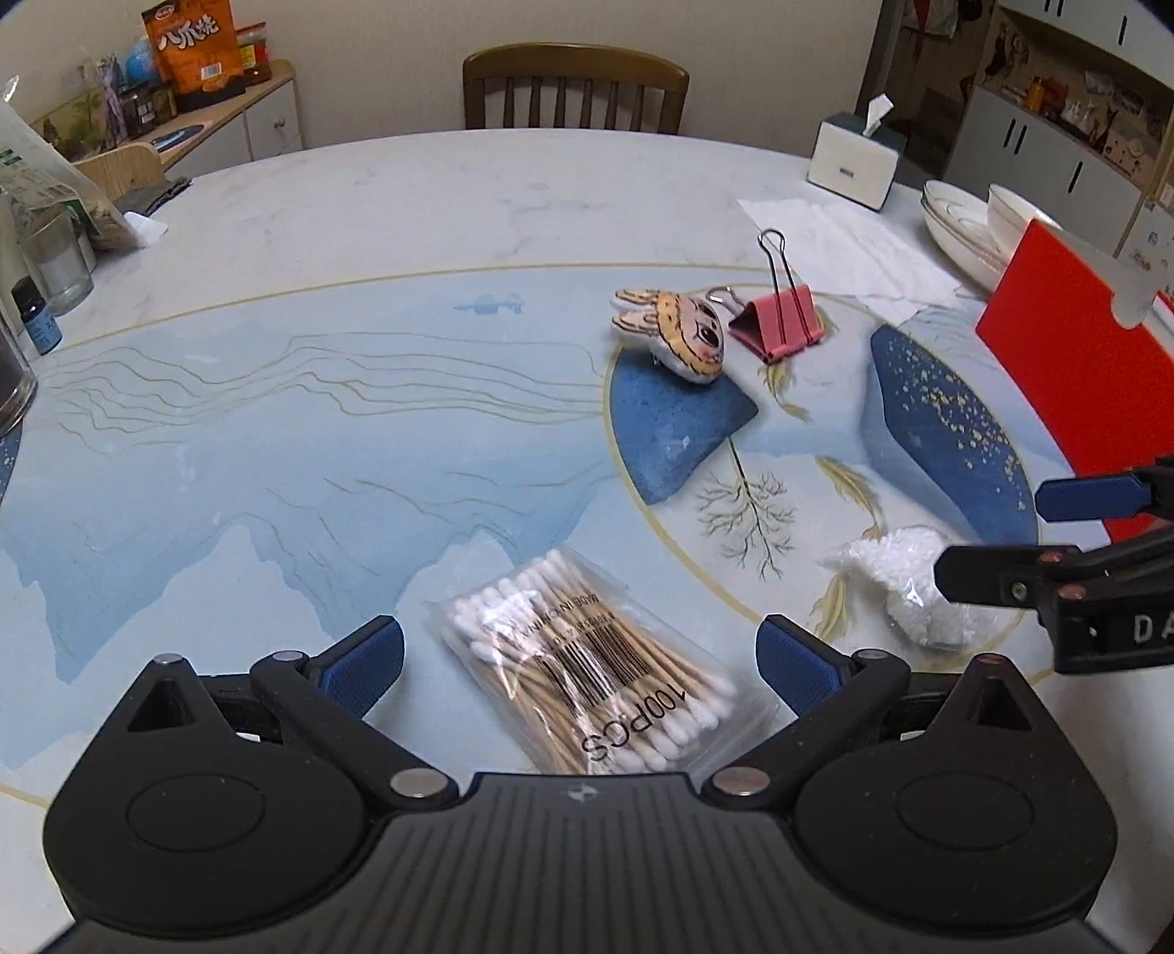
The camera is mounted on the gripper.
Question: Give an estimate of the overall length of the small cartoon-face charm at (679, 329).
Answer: I'd guess 5.8 centimeters.

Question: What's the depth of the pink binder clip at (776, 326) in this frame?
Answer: Depth: 27.0 centimeters.

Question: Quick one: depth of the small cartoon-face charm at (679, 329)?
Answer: That's 23.9 centimeters.

